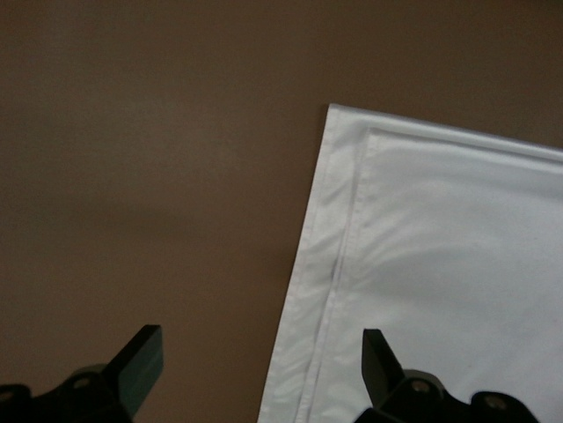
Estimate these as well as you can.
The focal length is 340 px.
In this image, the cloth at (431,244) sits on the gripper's right.
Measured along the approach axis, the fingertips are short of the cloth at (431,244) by 19.4cm.
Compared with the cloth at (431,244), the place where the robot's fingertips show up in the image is lower.
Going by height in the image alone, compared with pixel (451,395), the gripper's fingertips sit higher.
